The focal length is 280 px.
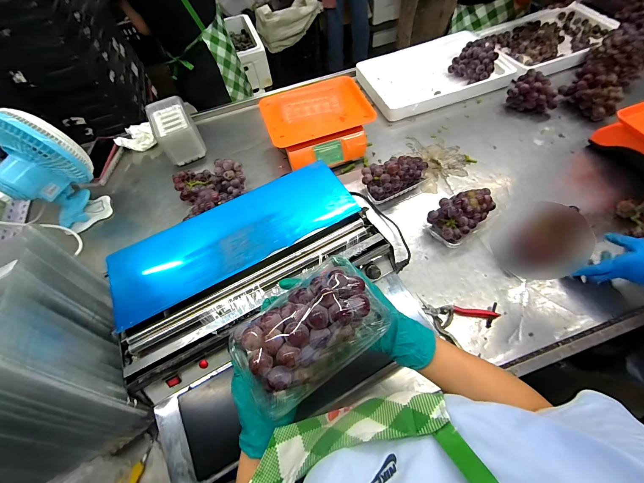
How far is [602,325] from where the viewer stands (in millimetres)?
606

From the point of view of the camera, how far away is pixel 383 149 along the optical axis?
0.914m

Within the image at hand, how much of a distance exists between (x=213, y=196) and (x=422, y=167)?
1.886 ft

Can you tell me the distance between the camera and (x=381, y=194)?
30.18 inches

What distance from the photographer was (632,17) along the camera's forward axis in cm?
124.4

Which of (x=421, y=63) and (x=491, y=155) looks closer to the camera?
(x=491, y=155)

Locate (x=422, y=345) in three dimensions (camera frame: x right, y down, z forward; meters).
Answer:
(0.122, 0.126, 0.341)

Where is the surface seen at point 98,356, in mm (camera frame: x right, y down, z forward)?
(-365, 189, 461)

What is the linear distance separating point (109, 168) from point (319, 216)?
82.8cm

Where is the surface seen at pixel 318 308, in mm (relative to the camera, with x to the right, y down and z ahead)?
(-3, 69, 289)

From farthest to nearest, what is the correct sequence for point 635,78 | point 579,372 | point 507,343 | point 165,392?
point 579,372, point 635,78, point 507,343, point 165,392

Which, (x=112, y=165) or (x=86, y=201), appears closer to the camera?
(x=86, y=201)

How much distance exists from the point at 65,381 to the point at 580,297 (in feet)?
3.191

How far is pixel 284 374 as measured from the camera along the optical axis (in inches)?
11.08

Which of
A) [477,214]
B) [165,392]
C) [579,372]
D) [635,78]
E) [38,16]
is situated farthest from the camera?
[579,372]

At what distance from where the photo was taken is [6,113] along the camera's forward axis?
0.610 meters

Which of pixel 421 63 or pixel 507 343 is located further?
pixel 421 63

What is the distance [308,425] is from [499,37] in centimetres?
161.0

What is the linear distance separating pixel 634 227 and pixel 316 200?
0.815 m

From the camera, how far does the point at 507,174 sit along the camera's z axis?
83.1cm

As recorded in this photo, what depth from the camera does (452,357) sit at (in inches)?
13.40

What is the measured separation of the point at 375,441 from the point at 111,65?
55.36 inches

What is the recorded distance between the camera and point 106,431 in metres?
0.458
